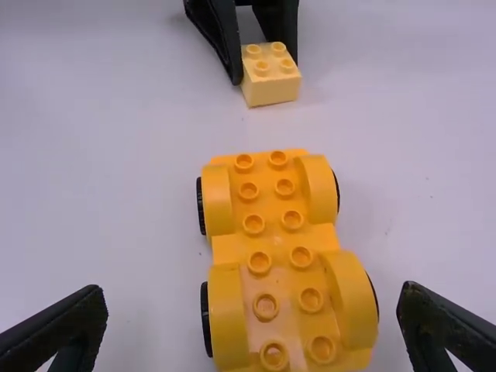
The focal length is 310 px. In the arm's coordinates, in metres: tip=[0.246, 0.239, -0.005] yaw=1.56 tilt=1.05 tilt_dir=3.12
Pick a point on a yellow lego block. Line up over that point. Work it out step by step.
Yellow lego block: at (271, 81)
Where the gripper would land: (250, 310)
Error right in the picture ≈ 0.013 m
Error up in the picture ≈ 0.129 m
Picture right, in the arm's axes = (cos(yaw), sin(yaw)) = (cos(1.56), sin(1.56)) = (0.011, 1.000)
Picture up, in the arm's axes = (-sin(yaw), cos(yaw)) = (-1.000, 0.011)
Move = error right × picture right + error up × picture up = 0.013 × (0.011, 1.000) + 0.129 × (-1.000, 0.011) = (-0.129, 0.014) m
New position = tip + move = (0.246, 0.239) + (-0.129, 0.014) = (0.117, 0.253) m
Length of the move = √((-0.129)² + 0.014²) = 0.130 m
Lined up already (within 0.02 m)? 0.130 ≥ 0.02, so no
